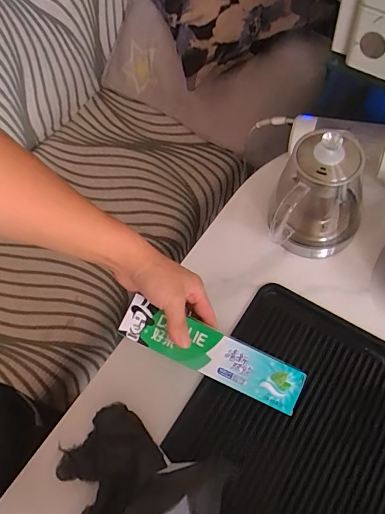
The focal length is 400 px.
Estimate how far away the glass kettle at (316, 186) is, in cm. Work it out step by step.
Edges: (319, 129), (319, 258)
Real size ≈ 18.1 cm
Size in pixels = 258 - 129 = 129 px
Depth = focal length * real size / size in pixels = 400 * 18.1 / 129 = 56.1 cm
